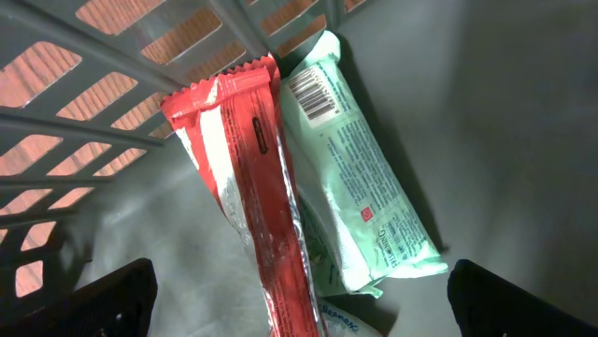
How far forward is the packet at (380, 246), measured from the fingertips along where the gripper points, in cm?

3.6 cm more.

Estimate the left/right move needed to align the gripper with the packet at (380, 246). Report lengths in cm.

It comes to 3.6 cm right.

